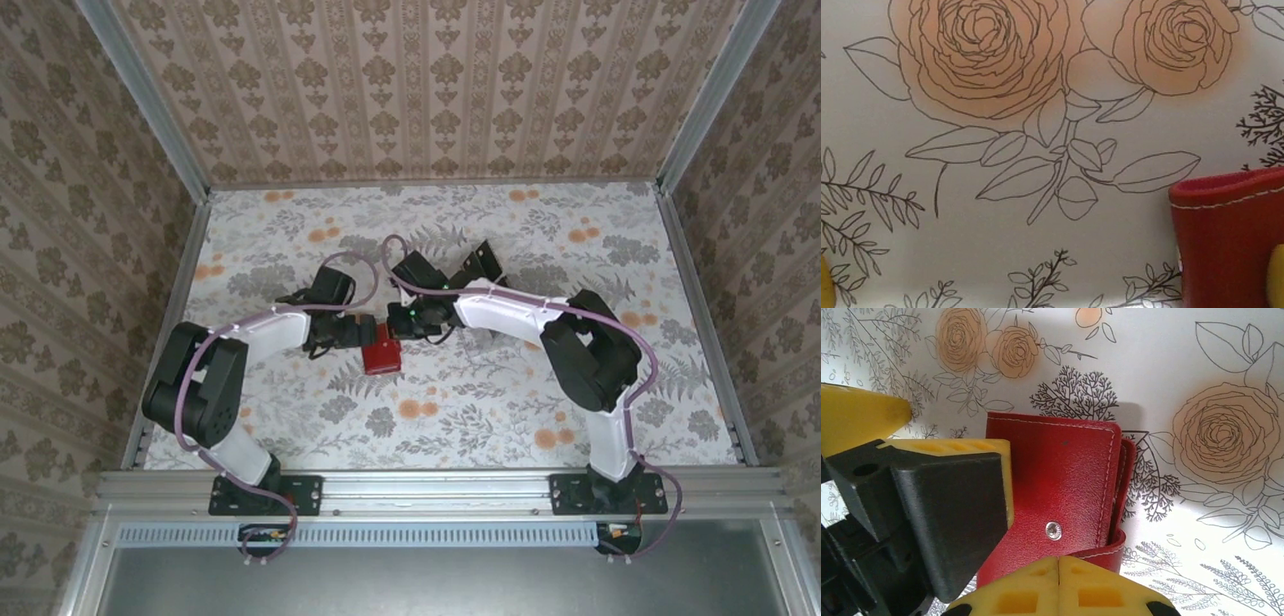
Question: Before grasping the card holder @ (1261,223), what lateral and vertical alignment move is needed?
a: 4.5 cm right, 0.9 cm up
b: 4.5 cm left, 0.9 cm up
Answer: a

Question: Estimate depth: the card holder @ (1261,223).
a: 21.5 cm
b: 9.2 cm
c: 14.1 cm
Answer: b

